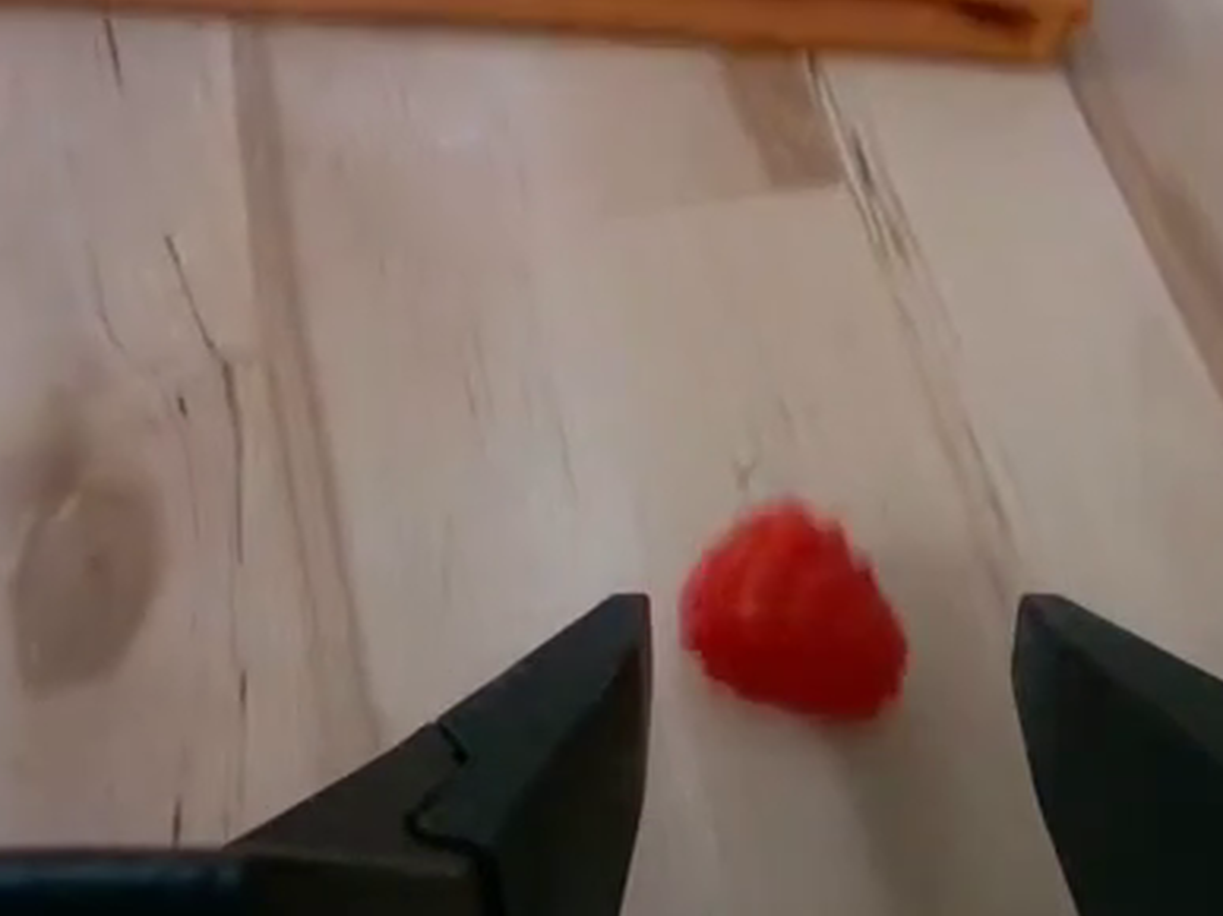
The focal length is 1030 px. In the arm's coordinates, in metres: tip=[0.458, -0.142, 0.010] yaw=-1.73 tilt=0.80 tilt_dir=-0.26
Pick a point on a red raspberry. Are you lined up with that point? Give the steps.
Red raspberry: pixel (791, 630)
Going straight down, the gripper lands at: (835, 676)
Gap right in the image ≈ -0.006 m
Gap up in the image ≈ 0.004 m
Image right, in the arm's axes = (cos(yaw), sin(yaw)) = (cos(-1.73), sin(-1.73)) = (-0.159, -0.987)
Image up, in the arm's axes = (-sin(yaw), cos(yaw)) = (0.987, -0.159)
Move = gap right × image right + gap up × image up = -0.006 × (-0.159, -0.987) + 0.004 × (0.987, -0.159) = (0.005, 0.005) m
Target = tip + move = (0.458, -0.142) + (0.005, 0.005) = (0.463, -0.137) m
Length of the move = √(0.005² + 0.005²) = 0.007 m
Lined up (within 0.02 m)? 0.007 < 0.02, so yes
